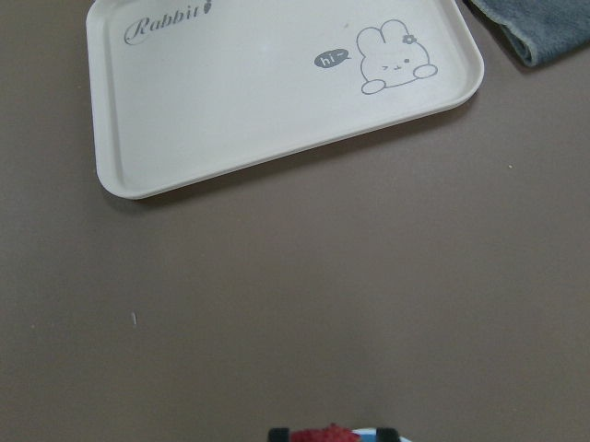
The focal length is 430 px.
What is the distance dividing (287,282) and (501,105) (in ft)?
0.667

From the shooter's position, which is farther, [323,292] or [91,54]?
[91,54]

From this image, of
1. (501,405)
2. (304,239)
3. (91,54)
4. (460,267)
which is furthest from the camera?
(91,54)

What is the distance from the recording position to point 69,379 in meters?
0.300

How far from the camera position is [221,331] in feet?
0.962

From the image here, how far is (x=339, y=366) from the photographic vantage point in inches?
10.78

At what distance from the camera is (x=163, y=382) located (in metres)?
0.289

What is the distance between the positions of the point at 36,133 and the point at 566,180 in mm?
423

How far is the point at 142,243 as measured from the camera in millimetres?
324

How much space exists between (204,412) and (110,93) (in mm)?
275

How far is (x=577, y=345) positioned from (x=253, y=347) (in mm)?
201

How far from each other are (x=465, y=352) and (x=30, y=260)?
32.5 centimetres

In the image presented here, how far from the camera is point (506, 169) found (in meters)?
0.297

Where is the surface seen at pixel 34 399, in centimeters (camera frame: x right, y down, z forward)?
(-18.4, 12.7, 29.9)

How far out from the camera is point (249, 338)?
28.9cm

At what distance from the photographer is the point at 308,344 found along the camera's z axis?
0.281m

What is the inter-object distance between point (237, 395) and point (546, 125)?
0.284 m

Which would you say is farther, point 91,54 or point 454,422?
point 91,54

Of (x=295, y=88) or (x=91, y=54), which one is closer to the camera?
(x=295, y=88)

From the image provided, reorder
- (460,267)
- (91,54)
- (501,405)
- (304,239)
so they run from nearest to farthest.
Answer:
(501,405) < (460,267) < (304,239) < (91,54)

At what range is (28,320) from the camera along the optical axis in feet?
1.046

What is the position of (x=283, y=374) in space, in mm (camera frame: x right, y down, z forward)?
(-8, 101, 278)

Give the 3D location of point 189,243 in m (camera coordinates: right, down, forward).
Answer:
(-0.080, 0.018, 0.318)
